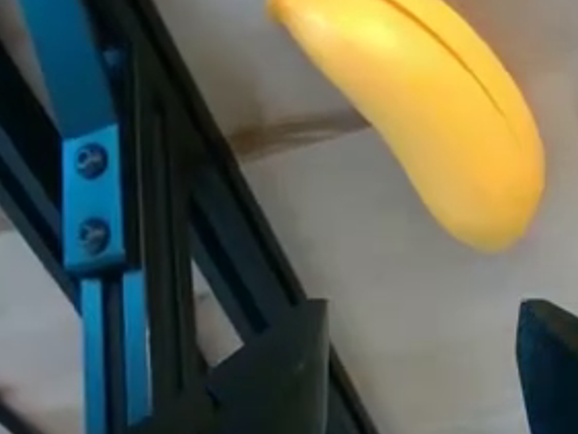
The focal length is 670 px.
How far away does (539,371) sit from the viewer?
0.092 metres

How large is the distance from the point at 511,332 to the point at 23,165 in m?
0.172

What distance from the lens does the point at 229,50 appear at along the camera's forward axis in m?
0.199

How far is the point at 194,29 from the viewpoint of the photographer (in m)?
0.199

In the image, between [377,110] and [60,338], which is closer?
[377,110]

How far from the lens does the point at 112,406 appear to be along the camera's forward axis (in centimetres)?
16.8

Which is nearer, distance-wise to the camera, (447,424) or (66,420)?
(447,424)

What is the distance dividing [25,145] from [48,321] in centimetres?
9.5

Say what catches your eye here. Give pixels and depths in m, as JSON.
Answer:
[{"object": "yellow banana", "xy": [422, 101], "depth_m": 0.161}, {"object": "black metal rail", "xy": [161, 182], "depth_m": 0.187}]

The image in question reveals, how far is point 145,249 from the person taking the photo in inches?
6.82

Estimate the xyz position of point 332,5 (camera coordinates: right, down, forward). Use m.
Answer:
(0.011, -0.051, 0.162)

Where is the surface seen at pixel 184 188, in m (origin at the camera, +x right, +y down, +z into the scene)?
(-0.029, -0.008, 0.198)

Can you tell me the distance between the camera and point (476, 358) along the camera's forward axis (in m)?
0.240

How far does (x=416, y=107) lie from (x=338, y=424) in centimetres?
14.6

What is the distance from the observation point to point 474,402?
0.829ft

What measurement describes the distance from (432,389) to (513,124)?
5.04 inches

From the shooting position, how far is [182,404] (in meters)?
0.071

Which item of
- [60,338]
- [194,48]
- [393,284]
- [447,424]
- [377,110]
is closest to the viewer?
[377,110]
